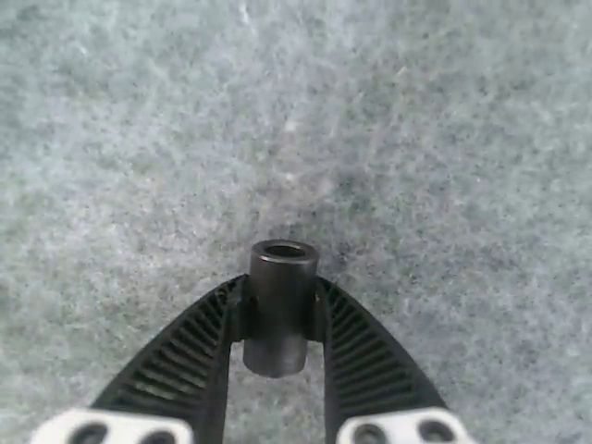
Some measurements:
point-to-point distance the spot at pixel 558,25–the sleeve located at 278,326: 12.1 cm
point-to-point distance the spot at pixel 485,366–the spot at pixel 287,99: 10.7 cm
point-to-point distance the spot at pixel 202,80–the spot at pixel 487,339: 12.1 cm
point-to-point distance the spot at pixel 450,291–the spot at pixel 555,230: 3.8 cm
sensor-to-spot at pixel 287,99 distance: 12.5 cm
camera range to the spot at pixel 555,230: 13.3 cm
